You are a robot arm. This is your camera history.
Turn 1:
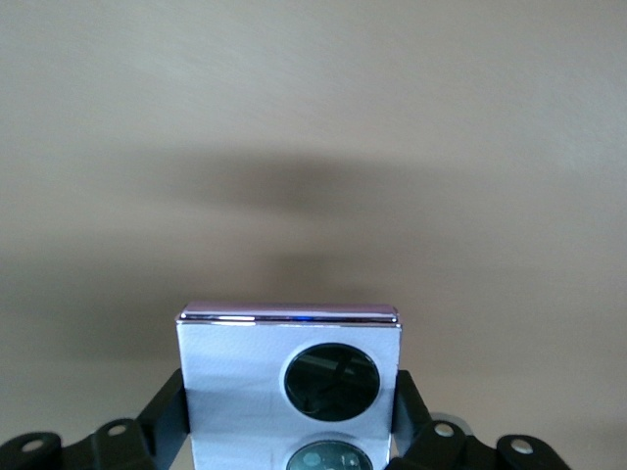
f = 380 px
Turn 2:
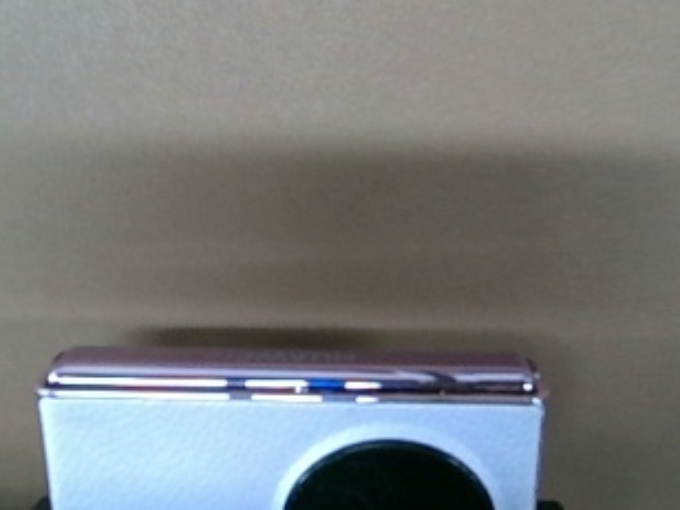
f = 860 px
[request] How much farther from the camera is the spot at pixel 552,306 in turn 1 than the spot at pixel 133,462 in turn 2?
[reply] 163 millimetres
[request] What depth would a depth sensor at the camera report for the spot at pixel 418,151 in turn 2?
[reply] 157 millimetres
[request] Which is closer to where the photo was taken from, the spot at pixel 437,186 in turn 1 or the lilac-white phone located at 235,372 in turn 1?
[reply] the lilac-white phone located at 235,372 in turn 1
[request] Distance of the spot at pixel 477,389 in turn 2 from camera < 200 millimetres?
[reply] yes
